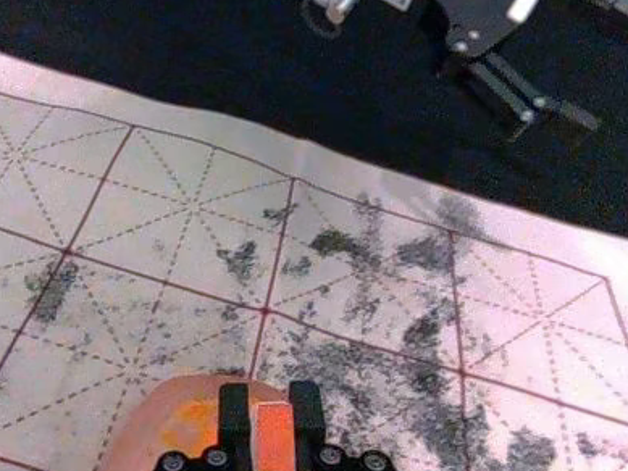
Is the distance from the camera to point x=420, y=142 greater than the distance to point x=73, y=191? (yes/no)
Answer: yes
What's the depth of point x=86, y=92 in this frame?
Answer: about 37.5 centimetres
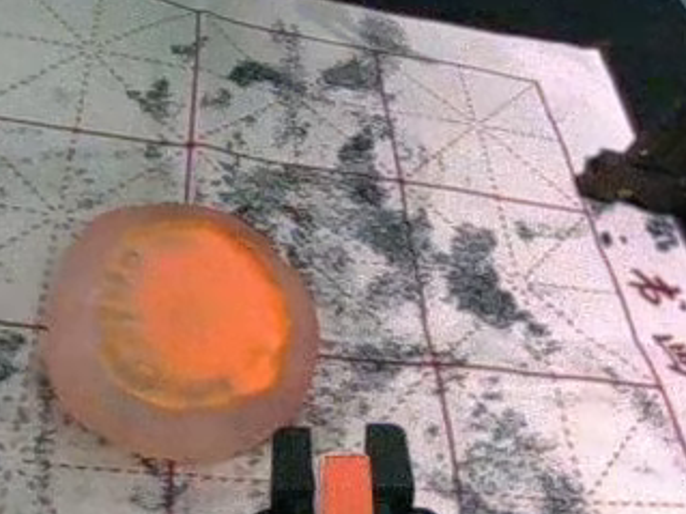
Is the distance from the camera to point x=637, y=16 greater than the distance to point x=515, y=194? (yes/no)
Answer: yes
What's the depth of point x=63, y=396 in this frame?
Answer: about 27.0 centimetres
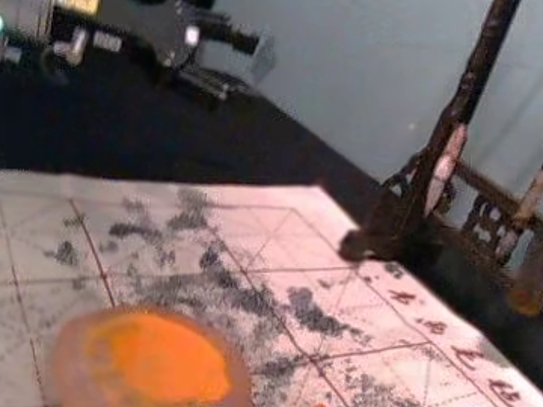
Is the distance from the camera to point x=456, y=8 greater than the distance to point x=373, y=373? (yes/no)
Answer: yes
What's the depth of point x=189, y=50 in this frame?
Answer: about 43.5 centimetres
